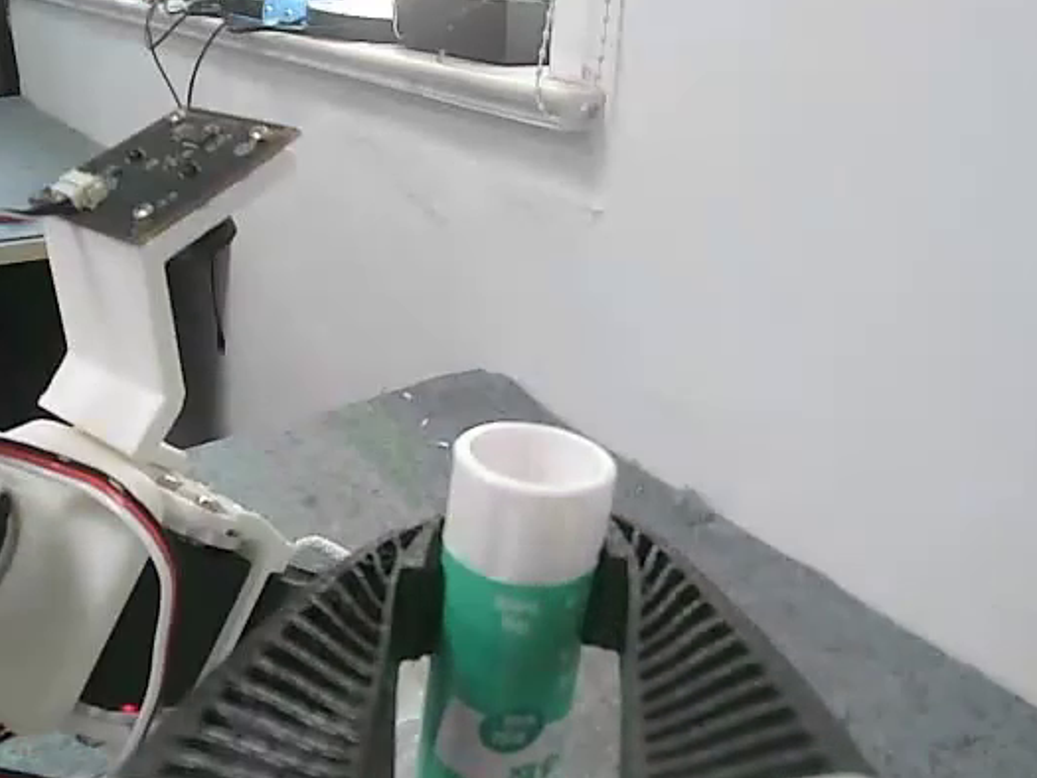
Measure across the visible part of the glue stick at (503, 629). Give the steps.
True size ≈ 1.8 cm
Edges: (441, 622), (583, 638)
Size in pixels = sqrt((583 - 441)^2 + (638 - 622)^2) = 143 px
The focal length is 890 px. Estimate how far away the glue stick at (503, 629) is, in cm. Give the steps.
Distance = focal length * true size / size in pixels = 890 * 1.8 / 143 = 11.2 cm
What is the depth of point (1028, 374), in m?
0.439
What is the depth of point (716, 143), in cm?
54.4
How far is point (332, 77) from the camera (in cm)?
85.0
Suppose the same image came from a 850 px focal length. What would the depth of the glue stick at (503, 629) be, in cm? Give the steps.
Distance = focal length * true size / size in pixels = 850 * 1.8 / 143 = 10.7 cm
